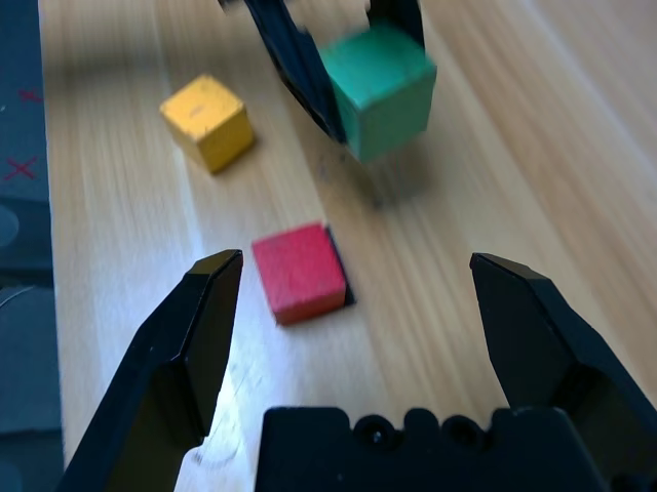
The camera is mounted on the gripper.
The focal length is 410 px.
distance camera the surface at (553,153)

28.8cm

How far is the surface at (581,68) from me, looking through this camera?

31.8cm

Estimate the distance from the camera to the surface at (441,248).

26.1cm

